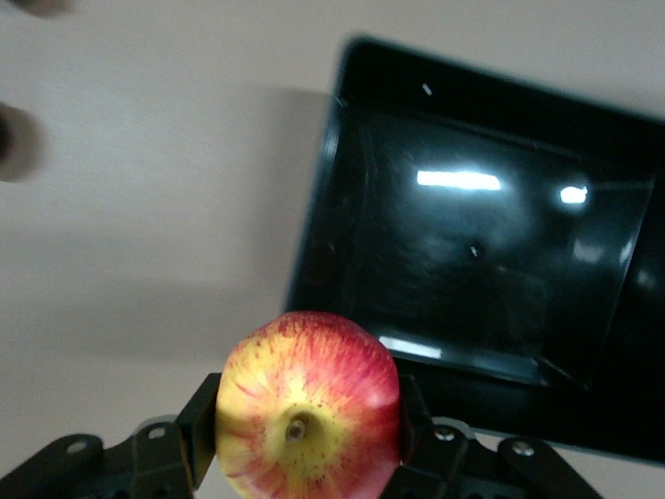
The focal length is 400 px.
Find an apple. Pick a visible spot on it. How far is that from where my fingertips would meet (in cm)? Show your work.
Where the fingertips would meet: pixel (310, 406), depth ≈ 16.4 cm
Apple: pixel (308, 408), depth ≈ 12.9 cm
Forward = object depth − fingertip depth = 12.9 − 16.4 = -3.5 cm
Right of the fingertips ≈ 0.1 cm
Down from the fingertips ≈ -1.3 cm
Distance = √(forward² + right² + down²) = √((-3.5)² + 0.1² + (-1.3)²) = 3.7 cm
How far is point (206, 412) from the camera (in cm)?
13.3
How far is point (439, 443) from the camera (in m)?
0.109
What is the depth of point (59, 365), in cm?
36.4
